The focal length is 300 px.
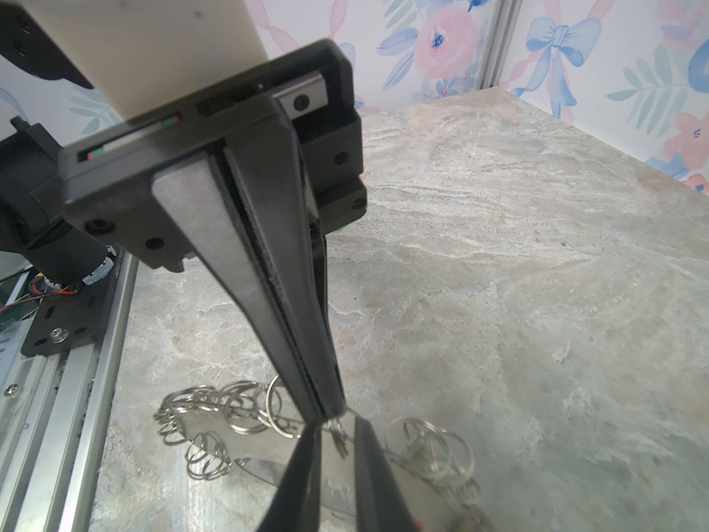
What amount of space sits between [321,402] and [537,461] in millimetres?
214

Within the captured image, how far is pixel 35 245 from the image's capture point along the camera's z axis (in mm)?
258

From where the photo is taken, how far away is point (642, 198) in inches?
15.94

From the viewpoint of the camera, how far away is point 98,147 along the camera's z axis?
3.60 inches

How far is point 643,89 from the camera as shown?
46.4cm

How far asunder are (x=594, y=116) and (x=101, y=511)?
0.777 metres

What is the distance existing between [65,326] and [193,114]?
31.9 centimetres

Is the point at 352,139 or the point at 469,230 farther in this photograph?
the point at 469,230

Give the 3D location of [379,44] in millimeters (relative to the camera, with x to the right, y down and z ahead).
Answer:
(46, -405, 586)

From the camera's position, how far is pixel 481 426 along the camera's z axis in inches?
9.09

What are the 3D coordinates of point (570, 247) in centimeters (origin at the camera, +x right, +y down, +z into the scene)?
(24.1, -1.9, 35.1)

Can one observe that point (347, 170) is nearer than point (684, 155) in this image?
Yes

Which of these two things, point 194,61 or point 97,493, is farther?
point 97,493

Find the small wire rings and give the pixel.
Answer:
(207, 407)

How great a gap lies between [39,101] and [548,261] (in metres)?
0.780

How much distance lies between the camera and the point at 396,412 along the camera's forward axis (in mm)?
237

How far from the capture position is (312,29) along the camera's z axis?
529mm

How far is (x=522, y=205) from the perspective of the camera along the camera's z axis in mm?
400
